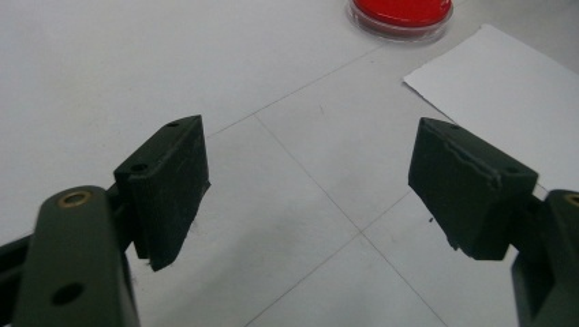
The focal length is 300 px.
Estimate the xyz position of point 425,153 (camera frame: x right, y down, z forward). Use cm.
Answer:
(4.5, -0.4, 9.9)

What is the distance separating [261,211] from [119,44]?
0.166m

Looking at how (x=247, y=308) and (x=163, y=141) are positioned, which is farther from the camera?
(x=247, y=308)

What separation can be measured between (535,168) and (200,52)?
220 mm

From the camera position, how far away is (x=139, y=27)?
0.724 ft

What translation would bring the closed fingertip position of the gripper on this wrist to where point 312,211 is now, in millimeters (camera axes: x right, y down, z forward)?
(6, 28, 39)

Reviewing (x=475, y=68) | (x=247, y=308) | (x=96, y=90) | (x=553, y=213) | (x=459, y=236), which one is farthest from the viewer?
(x=475, y=68)

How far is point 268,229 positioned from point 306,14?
0.180m

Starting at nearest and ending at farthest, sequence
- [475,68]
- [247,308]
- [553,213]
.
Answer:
[553,213] → [247,308] → [475,68]

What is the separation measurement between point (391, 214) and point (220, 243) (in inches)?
3.29

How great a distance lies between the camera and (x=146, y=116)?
175mm

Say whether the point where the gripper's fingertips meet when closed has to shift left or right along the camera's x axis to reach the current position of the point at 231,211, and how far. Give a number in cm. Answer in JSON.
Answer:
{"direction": "left", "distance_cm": 3.3}

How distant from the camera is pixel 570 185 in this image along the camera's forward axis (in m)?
0.158

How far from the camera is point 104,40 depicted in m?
0.211

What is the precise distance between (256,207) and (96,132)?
4.08 inches

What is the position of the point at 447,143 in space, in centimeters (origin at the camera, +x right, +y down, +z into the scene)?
(4.6, -0.6, 8.7)

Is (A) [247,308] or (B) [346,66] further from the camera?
(B) [346,66]

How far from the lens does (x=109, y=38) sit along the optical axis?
8.36 inches

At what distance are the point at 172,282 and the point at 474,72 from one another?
0.226m

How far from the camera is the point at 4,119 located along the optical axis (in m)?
0.170

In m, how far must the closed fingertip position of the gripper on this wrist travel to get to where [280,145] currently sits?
0.061

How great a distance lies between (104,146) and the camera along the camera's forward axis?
0.534 feet

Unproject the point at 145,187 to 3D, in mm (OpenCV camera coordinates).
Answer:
(-34, 6, 70)

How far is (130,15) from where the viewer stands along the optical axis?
228mm

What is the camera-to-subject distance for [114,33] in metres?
0.216

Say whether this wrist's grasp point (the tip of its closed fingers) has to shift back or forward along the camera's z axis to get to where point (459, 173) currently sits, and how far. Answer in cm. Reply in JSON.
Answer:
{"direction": "back", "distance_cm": 2.6}
